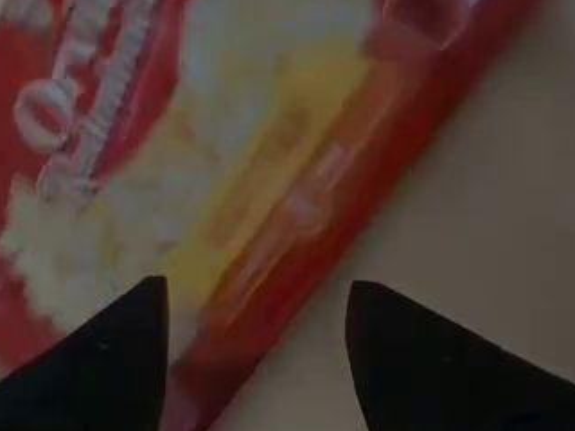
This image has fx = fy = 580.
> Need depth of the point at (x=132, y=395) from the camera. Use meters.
0.072m
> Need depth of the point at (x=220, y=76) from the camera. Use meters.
0.120m
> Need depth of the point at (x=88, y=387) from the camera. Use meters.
0.063m
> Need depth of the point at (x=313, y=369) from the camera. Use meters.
0.131m
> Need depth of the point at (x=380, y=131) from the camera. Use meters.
0.114m
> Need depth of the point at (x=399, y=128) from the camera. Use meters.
0.114m
